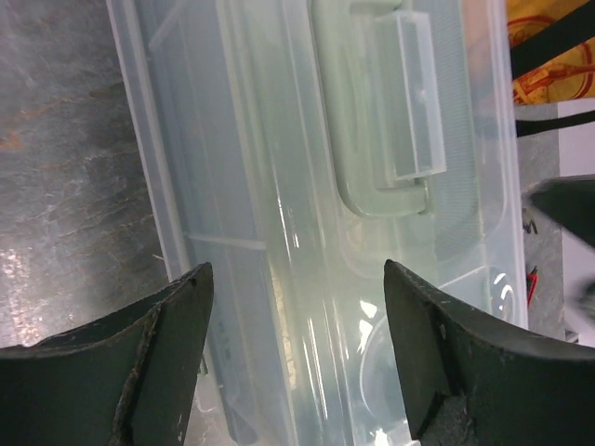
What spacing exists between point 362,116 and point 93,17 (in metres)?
0.264

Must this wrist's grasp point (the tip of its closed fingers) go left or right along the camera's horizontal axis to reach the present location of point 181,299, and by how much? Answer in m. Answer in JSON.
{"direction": "left", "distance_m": 0.035}

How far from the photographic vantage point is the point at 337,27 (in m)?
0.154

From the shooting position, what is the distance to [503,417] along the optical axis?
0.064 metres

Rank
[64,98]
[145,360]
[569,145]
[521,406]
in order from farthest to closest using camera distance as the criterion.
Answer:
[569,145] > [64,98] > [145,360] > [521,406]

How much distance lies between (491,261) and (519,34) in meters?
0.348

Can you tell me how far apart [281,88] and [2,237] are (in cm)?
25.5

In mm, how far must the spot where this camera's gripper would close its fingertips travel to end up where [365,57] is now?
101

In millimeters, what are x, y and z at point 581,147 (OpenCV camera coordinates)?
(539, -149, 698)

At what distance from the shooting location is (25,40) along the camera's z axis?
0.269 m

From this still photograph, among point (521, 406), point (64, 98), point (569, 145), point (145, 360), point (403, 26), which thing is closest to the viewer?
point (521, 406)

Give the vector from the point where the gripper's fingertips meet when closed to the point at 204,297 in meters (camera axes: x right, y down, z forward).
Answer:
(-0.035, 0.008, -0.014)

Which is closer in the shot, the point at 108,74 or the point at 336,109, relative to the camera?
the point at 336,109

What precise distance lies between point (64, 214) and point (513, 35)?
20.05 inches

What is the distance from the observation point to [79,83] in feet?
0.945

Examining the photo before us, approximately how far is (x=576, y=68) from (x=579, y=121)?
0.265 ft

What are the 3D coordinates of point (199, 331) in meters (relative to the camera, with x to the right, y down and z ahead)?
(-0.036, 0.038, 0.127)

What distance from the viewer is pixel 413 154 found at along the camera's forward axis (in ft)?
0.595

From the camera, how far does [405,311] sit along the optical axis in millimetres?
116

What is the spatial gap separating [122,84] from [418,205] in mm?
265

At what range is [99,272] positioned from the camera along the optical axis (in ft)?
0.986

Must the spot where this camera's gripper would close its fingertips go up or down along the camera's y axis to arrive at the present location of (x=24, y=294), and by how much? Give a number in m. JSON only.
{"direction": "down", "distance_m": 0.034}

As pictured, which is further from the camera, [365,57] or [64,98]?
[64,98]

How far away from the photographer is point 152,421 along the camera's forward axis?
3.48 inches

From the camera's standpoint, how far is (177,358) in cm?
10.6

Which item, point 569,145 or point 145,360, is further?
point 569,145

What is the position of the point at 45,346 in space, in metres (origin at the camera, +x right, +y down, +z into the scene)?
(-0.052, 0.025, 0.073)
